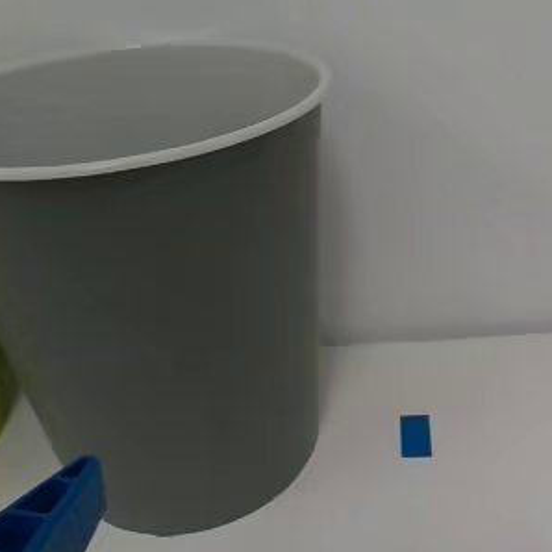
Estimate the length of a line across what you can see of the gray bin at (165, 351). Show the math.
Physical size ≈ 28.3 cm
Edge pixels: (129, 47), (129, 530)
Size in pixels = 530 - 47 = 483 px
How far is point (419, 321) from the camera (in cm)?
55.9
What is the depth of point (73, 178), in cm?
27.3
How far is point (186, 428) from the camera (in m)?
0.36
